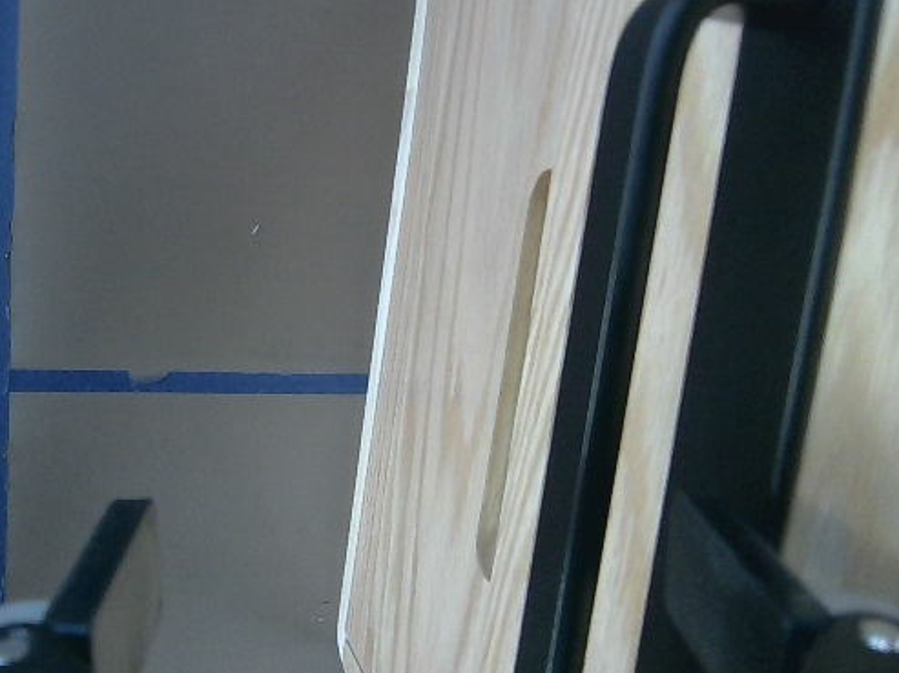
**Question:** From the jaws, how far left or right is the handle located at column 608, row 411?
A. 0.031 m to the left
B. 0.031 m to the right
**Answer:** B. 0.031 m to the right

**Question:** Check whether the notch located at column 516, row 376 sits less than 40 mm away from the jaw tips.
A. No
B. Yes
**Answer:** A. No

